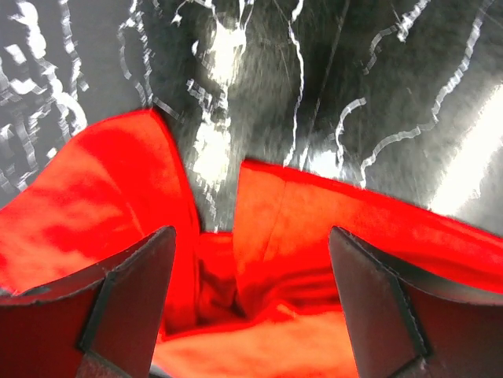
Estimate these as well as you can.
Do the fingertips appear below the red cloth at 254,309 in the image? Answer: no
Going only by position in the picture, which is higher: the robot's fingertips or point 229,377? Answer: the robot's fingertips
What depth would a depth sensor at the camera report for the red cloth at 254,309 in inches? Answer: 8.6 inches
